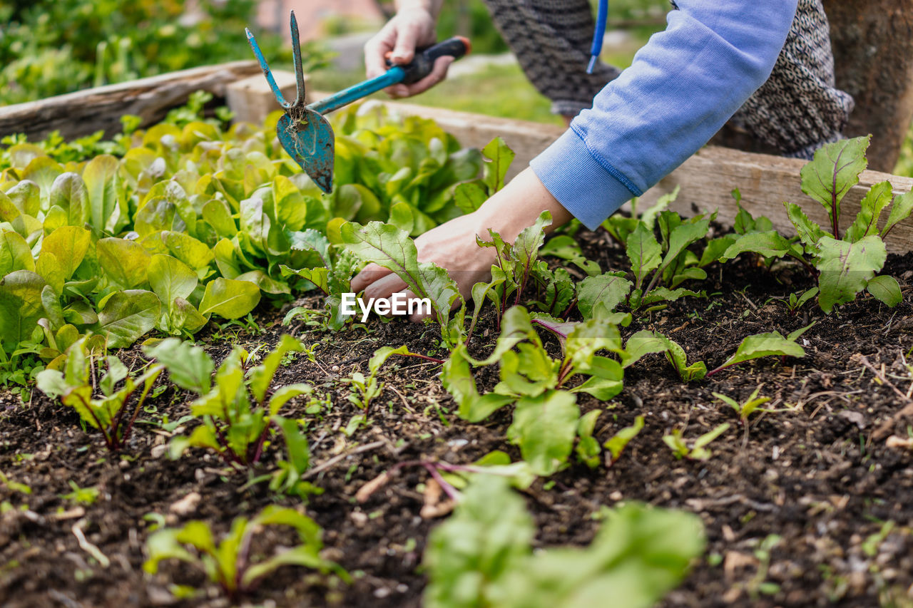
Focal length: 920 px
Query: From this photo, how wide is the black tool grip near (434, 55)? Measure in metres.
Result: 0.026
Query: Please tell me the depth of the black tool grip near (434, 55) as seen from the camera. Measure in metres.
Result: 1.145
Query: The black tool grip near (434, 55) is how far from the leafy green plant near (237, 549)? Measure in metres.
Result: 0.732
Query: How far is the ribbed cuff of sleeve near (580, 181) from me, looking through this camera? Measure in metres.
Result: 0.829
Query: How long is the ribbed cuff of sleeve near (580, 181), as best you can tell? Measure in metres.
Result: 0.084
